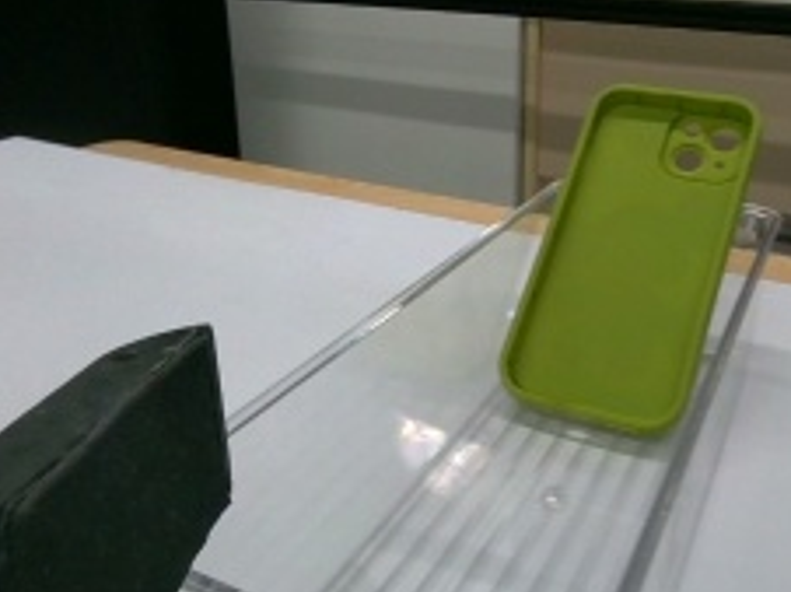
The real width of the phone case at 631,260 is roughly 3.0in.
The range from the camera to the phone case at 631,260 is 12.4in.
